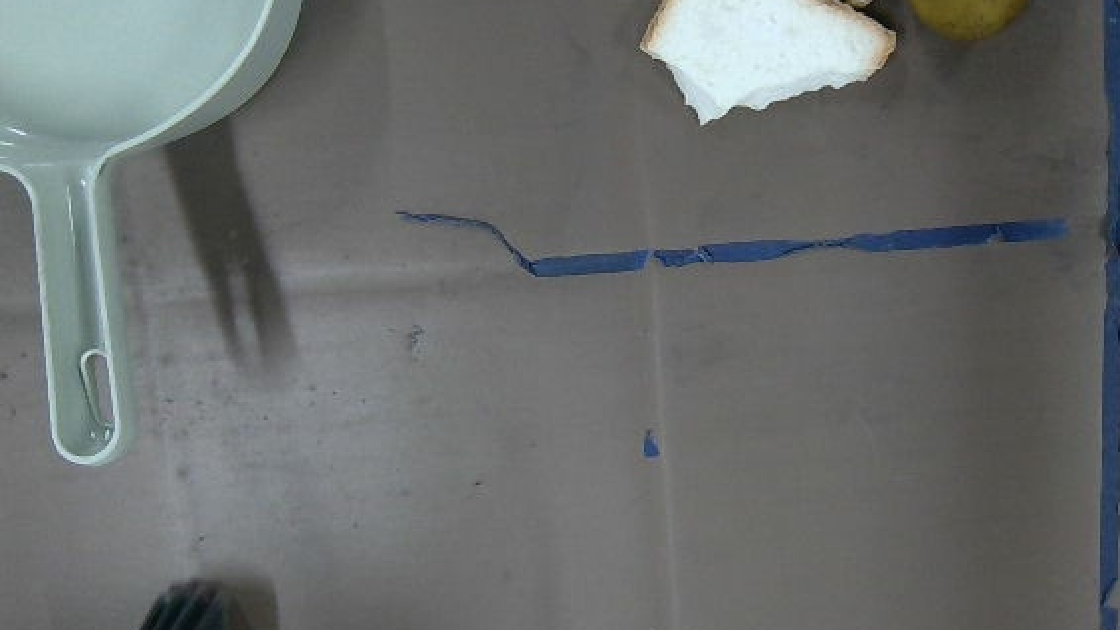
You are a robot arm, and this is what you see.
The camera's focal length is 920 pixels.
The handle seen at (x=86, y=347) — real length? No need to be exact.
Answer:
Looks like 0.13 m.
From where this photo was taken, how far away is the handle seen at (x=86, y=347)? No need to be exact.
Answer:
0.39 m from the camera.
